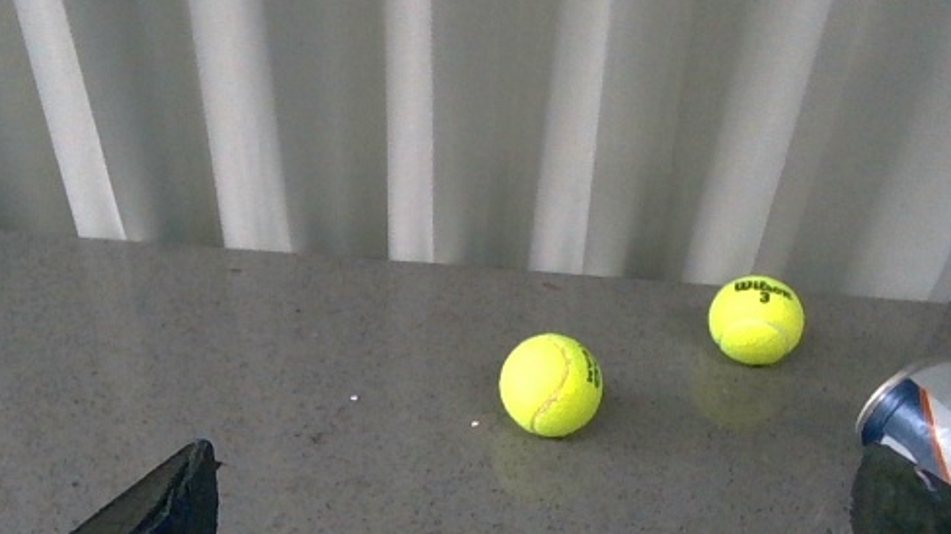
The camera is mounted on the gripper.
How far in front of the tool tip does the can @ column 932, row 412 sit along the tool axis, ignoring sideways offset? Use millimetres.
Something like 222 mm.
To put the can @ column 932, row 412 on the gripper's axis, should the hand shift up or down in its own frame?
It's down in the gripper's frame.
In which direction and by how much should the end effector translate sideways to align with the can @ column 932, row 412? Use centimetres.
It's 22.2 cm right.
